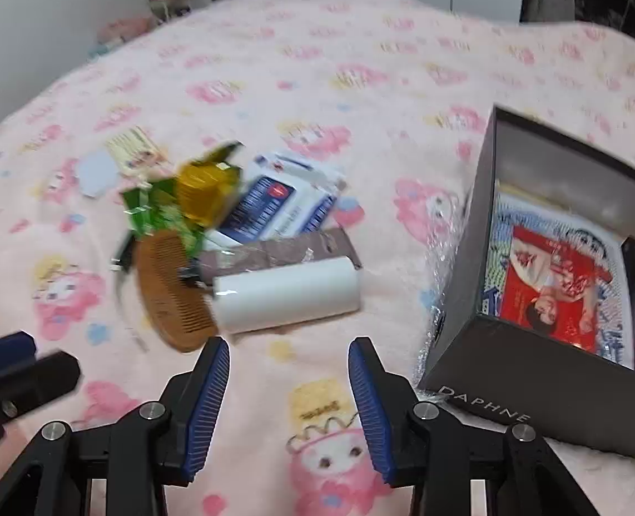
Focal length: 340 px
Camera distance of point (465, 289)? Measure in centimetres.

18.7cm from the camera.

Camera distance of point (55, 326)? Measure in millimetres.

It's about 224mm away.

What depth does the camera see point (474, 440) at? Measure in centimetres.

Close to 6.6cm.

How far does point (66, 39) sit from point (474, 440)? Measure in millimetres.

~2408mm

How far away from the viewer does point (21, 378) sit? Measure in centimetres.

The camera is 7.9cm from point (21, 378).

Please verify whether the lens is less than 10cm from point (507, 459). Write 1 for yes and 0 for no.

1

